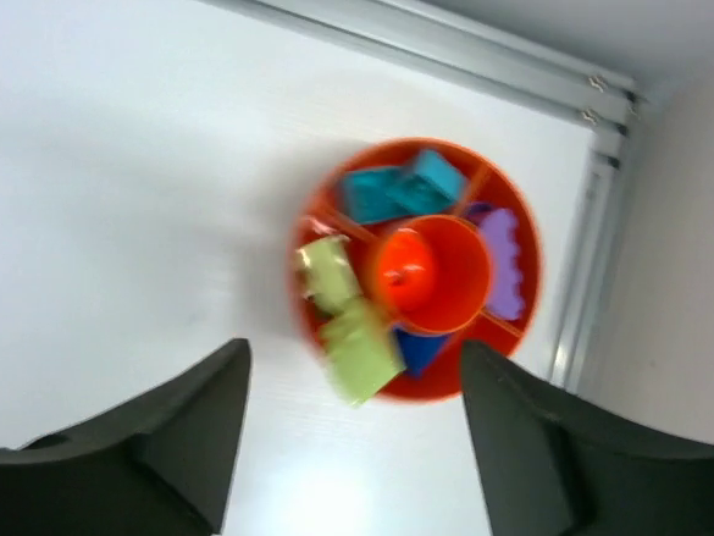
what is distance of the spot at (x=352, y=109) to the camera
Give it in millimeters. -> 351 mm
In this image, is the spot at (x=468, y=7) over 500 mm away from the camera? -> no
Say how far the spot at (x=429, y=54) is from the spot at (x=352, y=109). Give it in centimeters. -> 7.8 cm
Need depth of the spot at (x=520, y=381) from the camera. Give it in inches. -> 4.0 in
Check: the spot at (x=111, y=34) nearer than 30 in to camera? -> yes
